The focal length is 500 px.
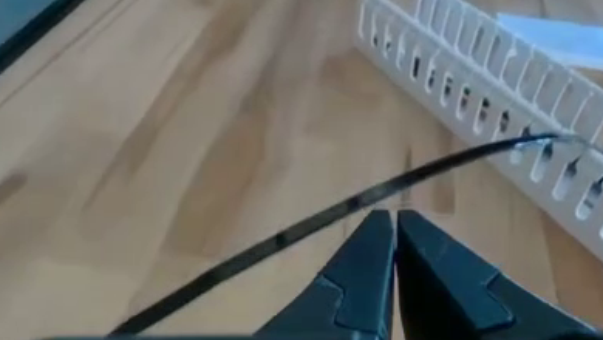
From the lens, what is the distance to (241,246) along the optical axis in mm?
230

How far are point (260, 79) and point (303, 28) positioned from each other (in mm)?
71

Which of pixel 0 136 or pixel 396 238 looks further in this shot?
pixel 0 136

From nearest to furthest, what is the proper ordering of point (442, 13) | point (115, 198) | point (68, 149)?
1. point (115, 198)
2. point (68, 149)
3. point (442, 13)

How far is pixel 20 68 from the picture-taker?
0.321 metres

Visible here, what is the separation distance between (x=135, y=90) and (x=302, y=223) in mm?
142

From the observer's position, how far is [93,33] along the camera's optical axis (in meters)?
0.353

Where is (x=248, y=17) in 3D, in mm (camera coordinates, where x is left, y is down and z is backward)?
(39, -113, -375)

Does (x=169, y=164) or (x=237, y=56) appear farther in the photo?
(x=237, y=56)

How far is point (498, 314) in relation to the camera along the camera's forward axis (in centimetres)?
6.1

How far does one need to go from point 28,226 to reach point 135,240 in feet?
0.158

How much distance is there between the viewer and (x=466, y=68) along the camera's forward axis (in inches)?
10.23

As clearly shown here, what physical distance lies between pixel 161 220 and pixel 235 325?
6.5cm

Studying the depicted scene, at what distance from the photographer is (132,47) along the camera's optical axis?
0.343 meters

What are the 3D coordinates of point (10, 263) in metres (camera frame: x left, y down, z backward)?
(0.121, 0.039, -0.223)

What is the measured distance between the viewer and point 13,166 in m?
0.263

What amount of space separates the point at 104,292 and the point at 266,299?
0.214 feet

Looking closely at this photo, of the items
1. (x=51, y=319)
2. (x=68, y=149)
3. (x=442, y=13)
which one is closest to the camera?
(x=51, y=319)

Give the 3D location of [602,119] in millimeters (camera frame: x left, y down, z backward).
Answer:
(-157, -26, -247)

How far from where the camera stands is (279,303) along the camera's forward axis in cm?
21.0

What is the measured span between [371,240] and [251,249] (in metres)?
0.147

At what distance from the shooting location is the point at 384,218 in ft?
0.321

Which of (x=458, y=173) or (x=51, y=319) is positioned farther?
(x=458, y=173)
